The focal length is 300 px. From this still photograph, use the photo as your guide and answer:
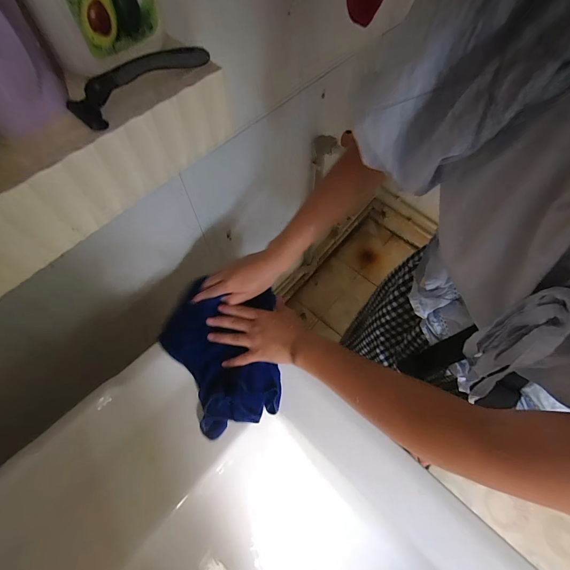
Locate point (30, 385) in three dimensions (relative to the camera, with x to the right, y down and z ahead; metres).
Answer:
(-0.389, 0.154, 0.461)

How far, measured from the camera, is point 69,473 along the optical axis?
364 mm

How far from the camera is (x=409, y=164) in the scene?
0.836ft

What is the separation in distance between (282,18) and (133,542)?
0.729m

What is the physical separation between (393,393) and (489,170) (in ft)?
0.671

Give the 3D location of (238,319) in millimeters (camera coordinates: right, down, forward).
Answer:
(-68, 50, 438)

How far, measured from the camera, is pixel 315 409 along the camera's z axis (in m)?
0.418

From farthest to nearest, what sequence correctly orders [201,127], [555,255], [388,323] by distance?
[388,323] > [201,127] > [555,255]

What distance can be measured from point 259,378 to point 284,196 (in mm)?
471

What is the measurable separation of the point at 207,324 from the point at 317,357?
0.192m

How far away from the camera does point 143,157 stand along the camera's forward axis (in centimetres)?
29.1

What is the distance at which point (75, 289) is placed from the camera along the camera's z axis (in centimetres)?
47.1

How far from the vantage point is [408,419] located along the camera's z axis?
0.871 feet

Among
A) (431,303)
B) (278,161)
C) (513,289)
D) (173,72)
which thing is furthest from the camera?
(278,161)

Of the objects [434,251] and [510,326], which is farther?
[434,251]

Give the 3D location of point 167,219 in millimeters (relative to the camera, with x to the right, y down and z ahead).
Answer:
(-200, -111, 511)

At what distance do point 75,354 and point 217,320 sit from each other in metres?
0.259

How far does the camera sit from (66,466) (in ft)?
1.202

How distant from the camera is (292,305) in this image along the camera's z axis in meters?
1.312

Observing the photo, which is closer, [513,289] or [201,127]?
[513,289]

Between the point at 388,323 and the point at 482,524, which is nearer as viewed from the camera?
the point at 482,524

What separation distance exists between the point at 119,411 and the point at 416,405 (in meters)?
0.374

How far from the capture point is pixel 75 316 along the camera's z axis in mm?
487
